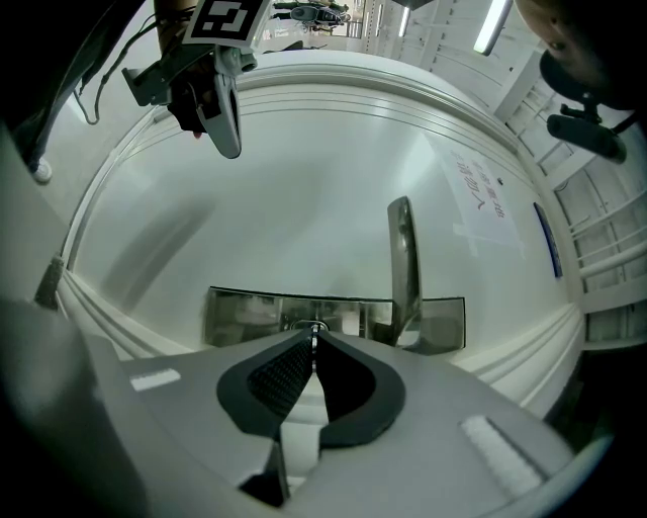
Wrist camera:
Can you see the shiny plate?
Yes.
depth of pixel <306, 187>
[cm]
20.8
